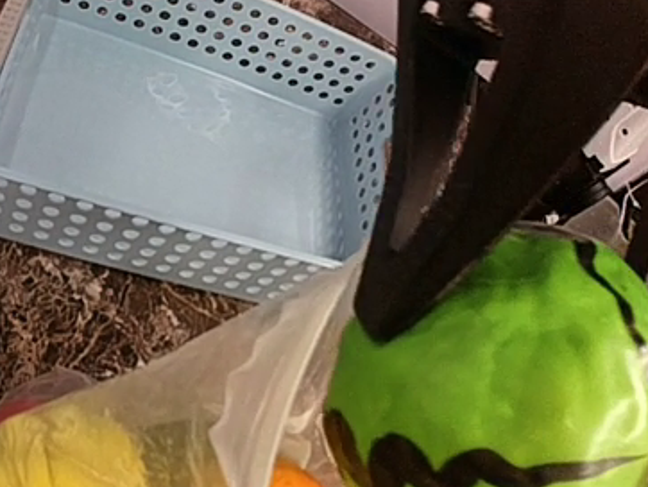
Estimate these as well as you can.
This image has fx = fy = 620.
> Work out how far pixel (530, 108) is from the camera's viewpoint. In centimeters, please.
~8.6cm
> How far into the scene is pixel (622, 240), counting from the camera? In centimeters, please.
~74.5cm
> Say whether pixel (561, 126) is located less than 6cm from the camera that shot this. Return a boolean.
false
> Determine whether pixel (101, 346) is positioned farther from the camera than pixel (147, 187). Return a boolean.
false
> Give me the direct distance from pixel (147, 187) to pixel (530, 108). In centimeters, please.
~34.2cm
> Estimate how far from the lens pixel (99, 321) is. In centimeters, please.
~33.6cm
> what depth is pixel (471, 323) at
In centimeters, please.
~10.6cm
